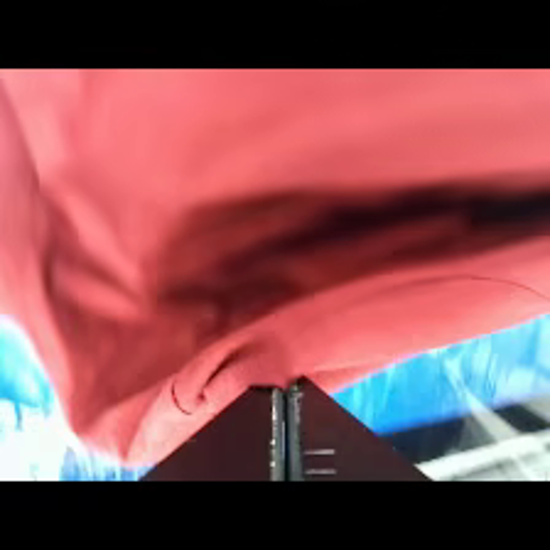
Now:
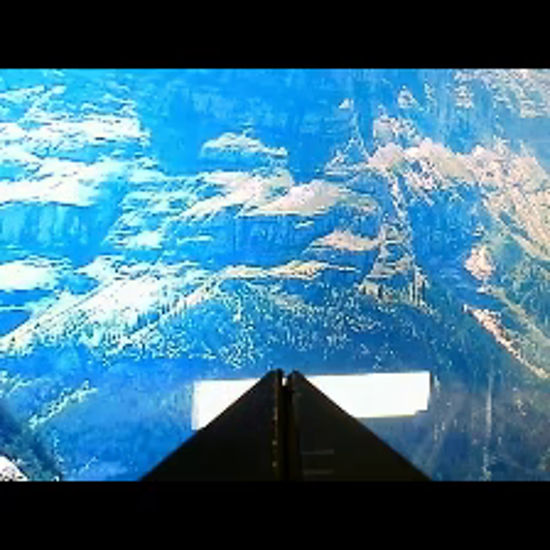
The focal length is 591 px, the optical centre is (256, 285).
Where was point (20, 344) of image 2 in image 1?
out of view
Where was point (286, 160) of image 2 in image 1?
out of view
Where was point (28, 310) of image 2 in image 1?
out of view
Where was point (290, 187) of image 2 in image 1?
out of view
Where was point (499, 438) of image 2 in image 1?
out of view
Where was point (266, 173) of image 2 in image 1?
out of view
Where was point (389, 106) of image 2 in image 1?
out of view
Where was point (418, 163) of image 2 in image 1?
out of view
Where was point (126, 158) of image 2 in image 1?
out of view
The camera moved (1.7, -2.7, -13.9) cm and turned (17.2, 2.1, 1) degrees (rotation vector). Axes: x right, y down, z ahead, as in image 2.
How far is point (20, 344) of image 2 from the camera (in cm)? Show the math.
In image 1: out of view, so can't triangulate
Depth by eye ≈ 44.5 cm
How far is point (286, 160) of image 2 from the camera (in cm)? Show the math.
In image 1: out of view, so can't triangulate
Depth by eye ≈ 53.6 cm
